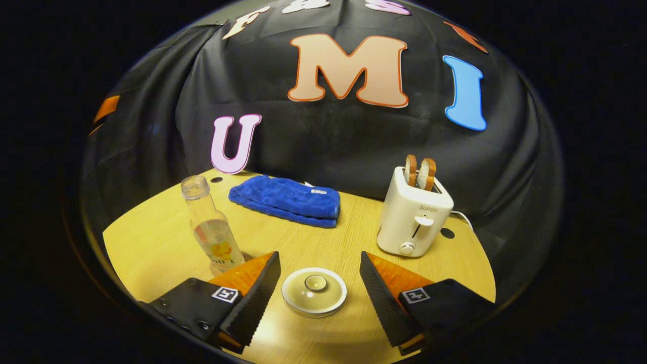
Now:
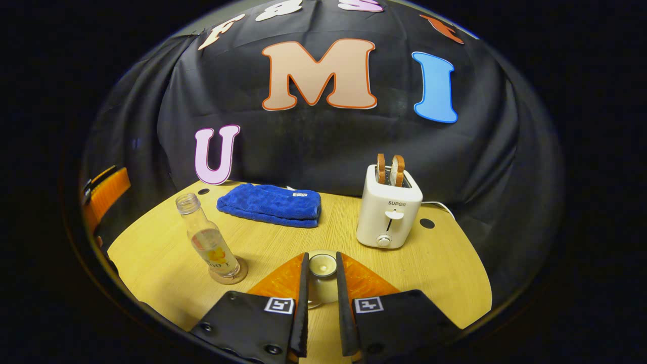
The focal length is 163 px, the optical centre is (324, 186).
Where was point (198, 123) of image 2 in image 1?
[218, 110]
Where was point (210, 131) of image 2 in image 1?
[230, 119]
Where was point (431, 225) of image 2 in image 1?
[451, 236]
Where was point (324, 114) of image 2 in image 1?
[352, 109]
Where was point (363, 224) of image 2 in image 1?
[388, 228]
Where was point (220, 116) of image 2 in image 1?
[242, 104]
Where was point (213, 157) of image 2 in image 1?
[230, 146]
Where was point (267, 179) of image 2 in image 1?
[284, 172]
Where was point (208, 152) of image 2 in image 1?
[225, 141]
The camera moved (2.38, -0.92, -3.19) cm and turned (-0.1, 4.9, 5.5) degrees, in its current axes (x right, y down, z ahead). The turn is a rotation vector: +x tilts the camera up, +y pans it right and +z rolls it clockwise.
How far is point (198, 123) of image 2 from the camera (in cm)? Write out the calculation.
Match in image 1: (218, 110)
Lens distortion: too large to triangulate
Estimated depth ~ 55.6 cm
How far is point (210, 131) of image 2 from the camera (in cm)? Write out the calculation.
Match in image 1: (230, 119)
Lens distortion: too large to triangulate
Estimated depth ~ 57.2 cm
